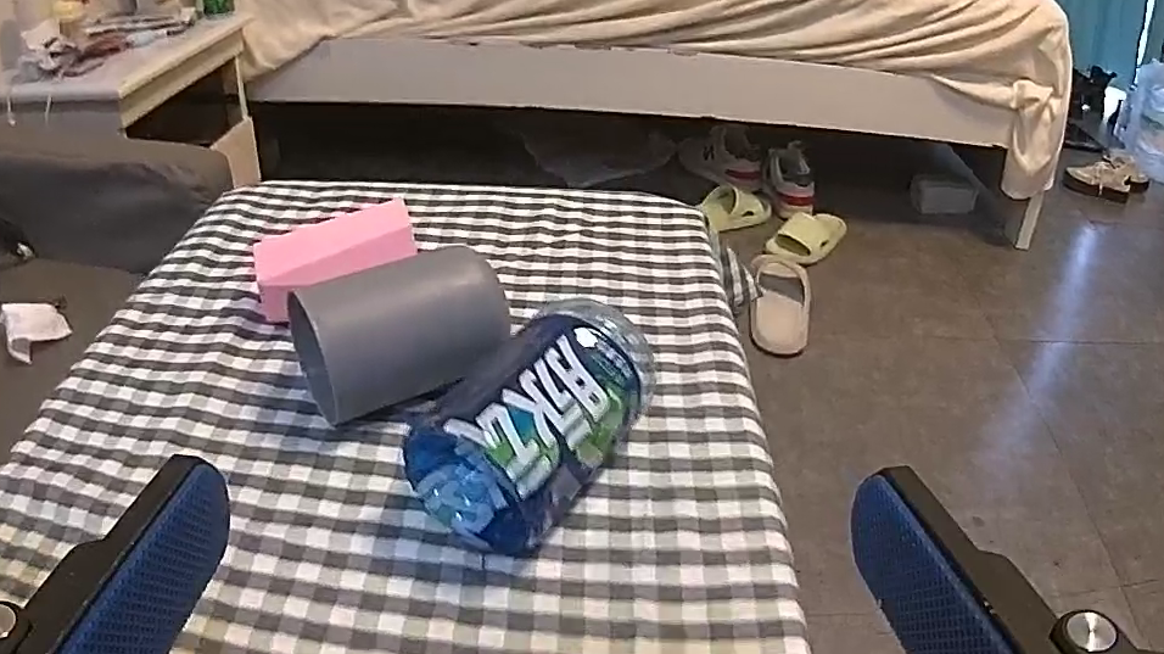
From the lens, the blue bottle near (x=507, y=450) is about 27.8 centimeters away.
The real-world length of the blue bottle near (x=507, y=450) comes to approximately 12.1 centimeters.
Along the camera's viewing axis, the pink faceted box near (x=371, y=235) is 42.6 centimeters out.
